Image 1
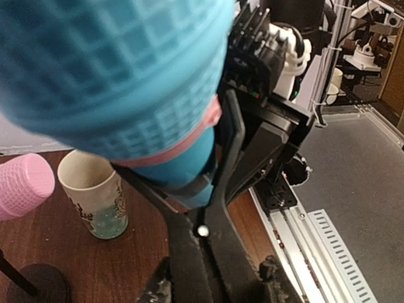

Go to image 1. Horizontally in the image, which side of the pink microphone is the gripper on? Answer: right
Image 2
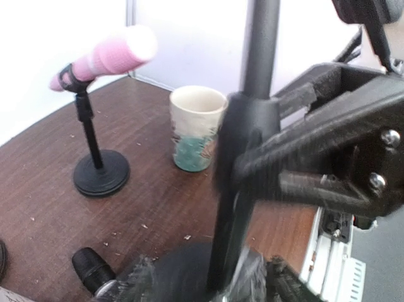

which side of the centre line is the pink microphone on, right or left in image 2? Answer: left
